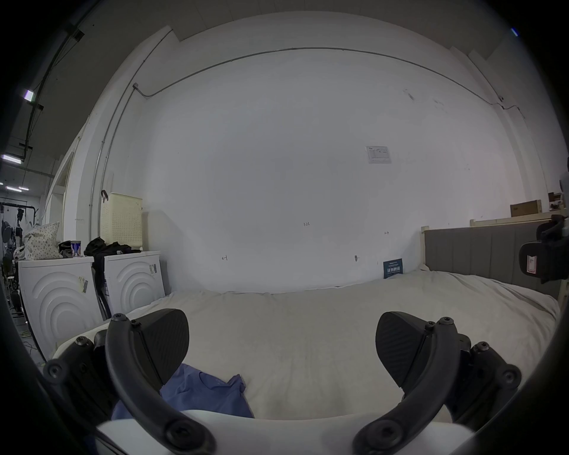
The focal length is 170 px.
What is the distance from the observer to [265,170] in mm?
1250

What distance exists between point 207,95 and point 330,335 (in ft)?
7.51

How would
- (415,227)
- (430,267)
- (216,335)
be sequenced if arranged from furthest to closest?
(415,227)
(430,267)
(216,335)

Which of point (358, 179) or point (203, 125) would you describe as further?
point (203, 125)

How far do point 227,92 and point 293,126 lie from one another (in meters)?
0.90

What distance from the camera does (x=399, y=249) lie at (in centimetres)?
111.9

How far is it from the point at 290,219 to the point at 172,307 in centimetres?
99.0

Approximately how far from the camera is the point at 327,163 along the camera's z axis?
1.21 meters

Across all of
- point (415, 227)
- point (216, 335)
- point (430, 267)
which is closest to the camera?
point (216, 335)

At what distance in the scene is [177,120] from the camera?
1.38 metres

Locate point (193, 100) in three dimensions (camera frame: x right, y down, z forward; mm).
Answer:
(-1045, -1472, 1378)

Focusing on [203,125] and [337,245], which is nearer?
[337,245]

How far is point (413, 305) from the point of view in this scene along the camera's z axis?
1.840 ft

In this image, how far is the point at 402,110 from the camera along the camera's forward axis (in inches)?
45.62

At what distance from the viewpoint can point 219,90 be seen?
1.35m

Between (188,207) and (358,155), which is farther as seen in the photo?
(188,207)

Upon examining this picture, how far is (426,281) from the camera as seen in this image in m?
0.74

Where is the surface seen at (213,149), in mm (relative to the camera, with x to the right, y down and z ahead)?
(-635, -698, 1306)

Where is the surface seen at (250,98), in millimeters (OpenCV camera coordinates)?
(-332, -1264, 1298)

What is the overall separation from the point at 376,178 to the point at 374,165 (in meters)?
0.11

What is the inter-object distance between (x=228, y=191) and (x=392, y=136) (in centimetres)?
151.2

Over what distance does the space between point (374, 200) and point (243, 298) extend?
116.5 cm

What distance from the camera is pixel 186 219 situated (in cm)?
130.0
